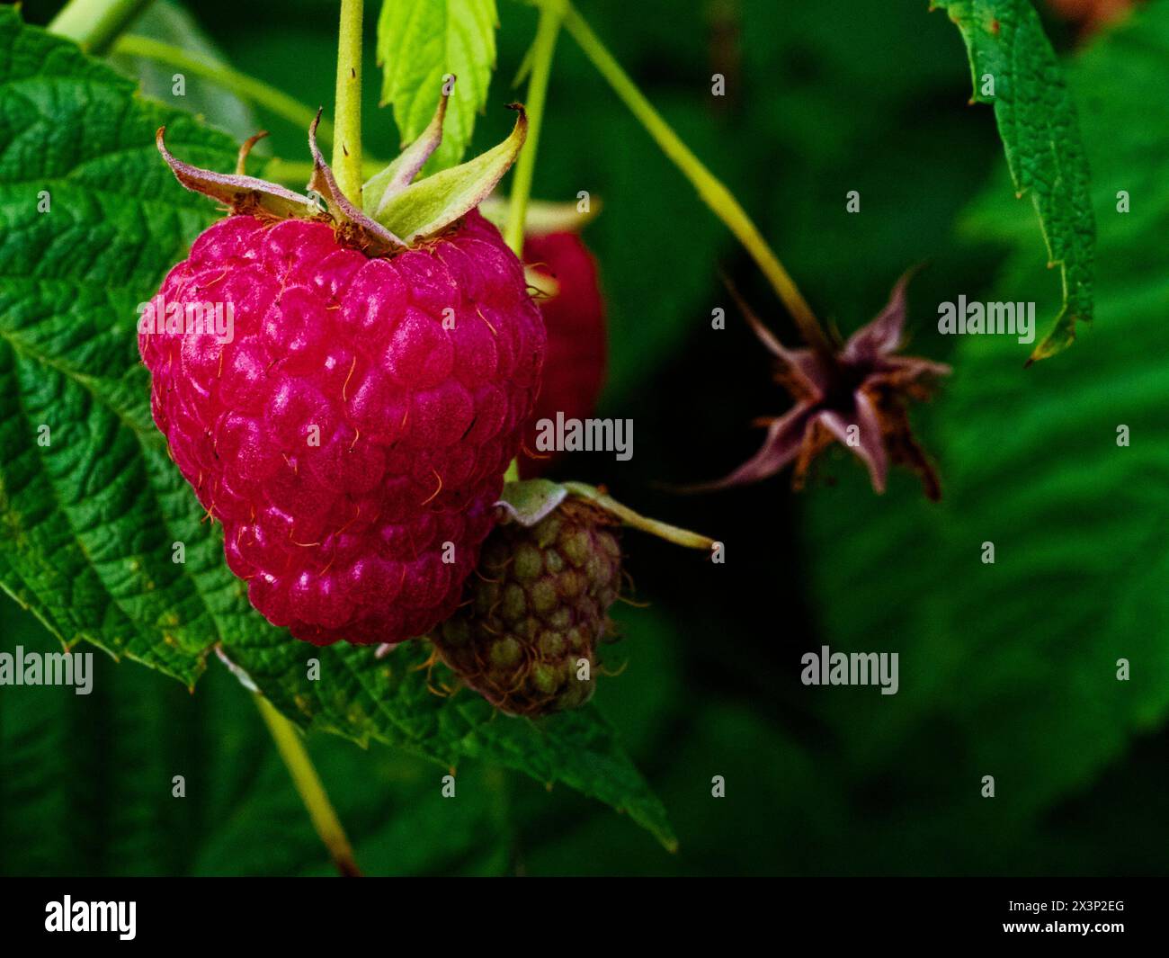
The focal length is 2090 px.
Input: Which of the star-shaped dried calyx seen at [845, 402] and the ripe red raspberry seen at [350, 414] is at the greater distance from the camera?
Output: star-shaped dried calyx
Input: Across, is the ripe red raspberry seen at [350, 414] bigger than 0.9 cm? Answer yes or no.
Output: Yes.
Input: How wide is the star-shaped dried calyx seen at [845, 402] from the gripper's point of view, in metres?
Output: 0.015
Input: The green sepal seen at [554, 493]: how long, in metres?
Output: 0.011
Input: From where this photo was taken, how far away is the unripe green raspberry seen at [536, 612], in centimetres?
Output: 10.4
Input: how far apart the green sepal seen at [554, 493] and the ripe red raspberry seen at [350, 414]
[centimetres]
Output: 1.3
